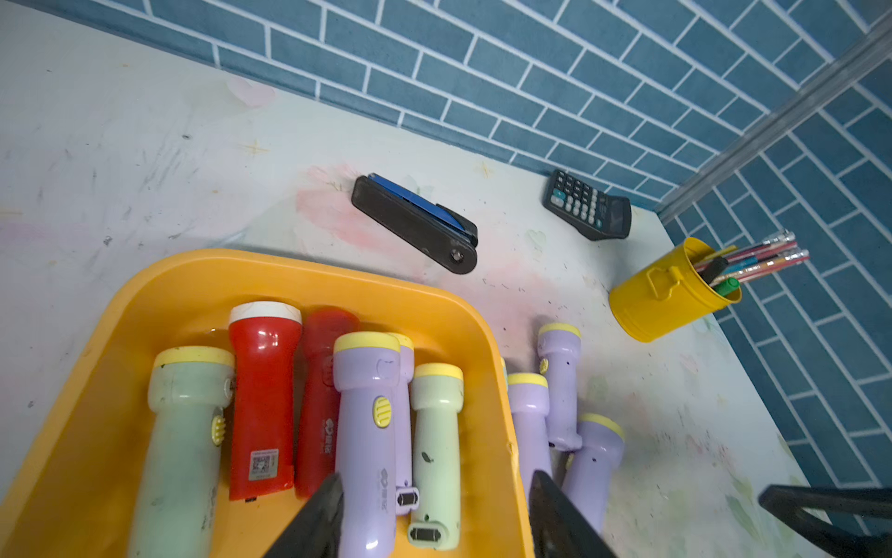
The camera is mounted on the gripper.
For this frame, decide whether the end effector is aligned with the red flashlight at column 265, row 324 to within 0.05 m.
No
Lateral offset direction of the yellow pencil cup relative to the TCP: left or right? Answer in a sentence.
That's right.
Question for the scene: gripper goes 0.2 m ahead in its facing direction — is the red flashlight at column 265, row 324 still beyond it?
No
How far should I advance the hand so its fingertips are level with the yellow pencil cup? A rough figure will do. Tell me briefly.
0.29 m forward.
